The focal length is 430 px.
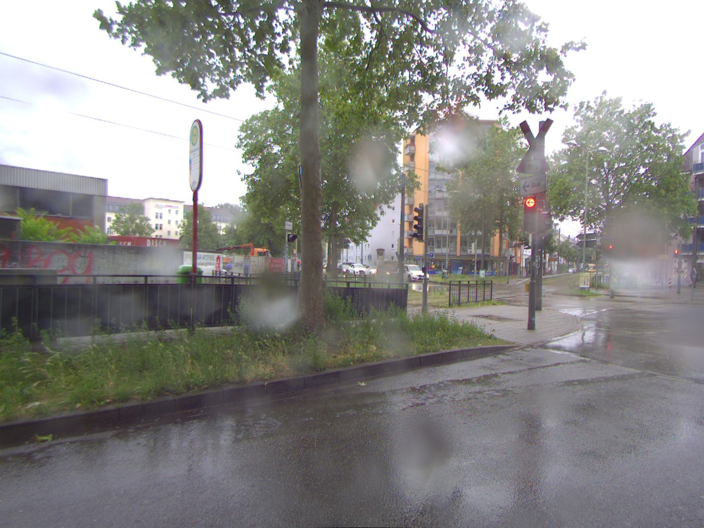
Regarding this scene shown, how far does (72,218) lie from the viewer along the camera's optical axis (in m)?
20.4

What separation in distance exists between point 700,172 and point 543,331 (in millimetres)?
49780

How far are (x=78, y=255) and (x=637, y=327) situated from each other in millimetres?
17751

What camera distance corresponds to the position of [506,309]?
14356mm

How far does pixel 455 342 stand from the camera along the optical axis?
7859 mm

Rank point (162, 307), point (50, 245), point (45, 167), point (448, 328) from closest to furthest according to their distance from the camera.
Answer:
point (162, 307), point (448, 328), point (50, 245), point (45, 167)

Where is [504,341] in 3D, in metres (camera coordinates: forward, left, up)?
(8.06, -2.88, -1.40)

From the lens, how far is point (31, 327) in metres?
6.01

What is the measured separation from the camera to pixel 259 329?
6.58 meters

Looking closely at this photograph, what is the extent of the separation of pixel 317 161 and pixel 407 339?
3369mm

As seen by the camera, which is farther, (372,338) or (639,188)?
(639,188)

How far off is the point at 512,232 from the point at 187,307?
25.2 feet

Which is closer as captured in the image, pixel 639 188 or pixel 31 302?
pixel 31 302

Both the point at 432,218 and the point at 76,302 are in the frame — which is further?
the point at 432,218

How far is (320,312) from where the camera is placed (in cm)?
735

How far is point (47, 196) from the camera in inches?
912

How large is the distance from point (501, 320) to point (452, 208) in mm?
47736

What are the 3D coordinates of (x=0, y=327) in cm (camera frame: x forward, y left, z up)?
(572, 453, -78)

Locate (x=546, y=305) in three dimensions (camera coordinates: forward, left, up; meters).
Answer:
(16.31, -7.44, -1.53)

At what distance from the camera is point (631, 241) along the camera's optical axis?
5567 centimetres

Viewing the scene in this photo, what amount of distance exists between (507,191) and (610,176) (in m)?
32.0

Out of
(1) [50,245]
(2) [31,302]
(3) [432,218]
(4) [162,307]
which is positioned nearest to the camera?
(2) [31,302]

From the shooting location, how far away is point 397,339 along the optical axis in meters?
7.59
